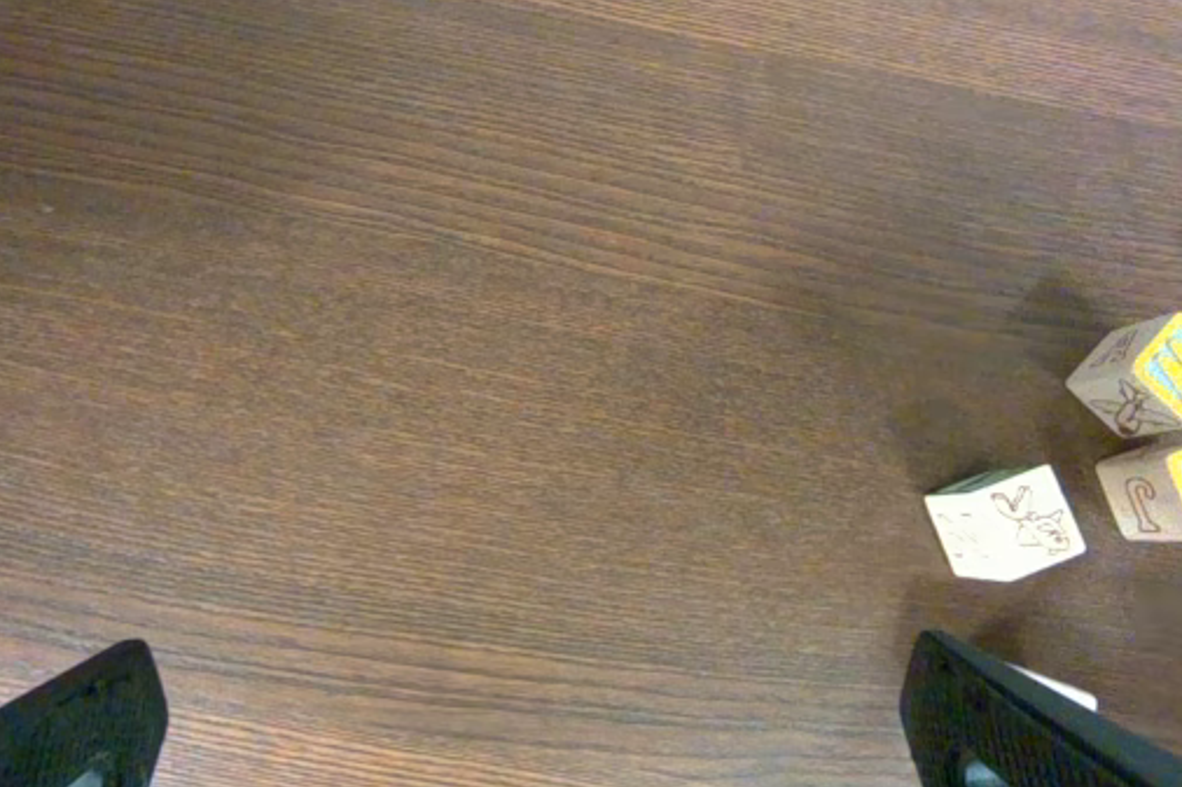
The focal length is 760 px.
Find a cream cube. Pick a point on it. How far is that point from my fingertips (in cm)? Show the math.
Where the fingertips would meet: pixel (532, 679), depth ~ 9.5 cm
Cream cube: pixel (1000, 514), depth ~ 24.4 cm
Forward = object depth - fingertip depth = 24.4 - 9.5 = 14.9 cm
Right of the fingertips ~ 15.0 cm
Down from the fingertips ~ 0.0 cm
Total distance = sqrt(forward**2 + right**2 + down**2) = sqrt(14.9**2 + 15.0**2 + 0.0**2) = 21.1 cm
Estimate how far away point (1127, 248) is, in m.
0.293
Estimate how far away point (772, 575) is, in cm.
26.7
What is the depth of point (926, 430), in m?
0.278
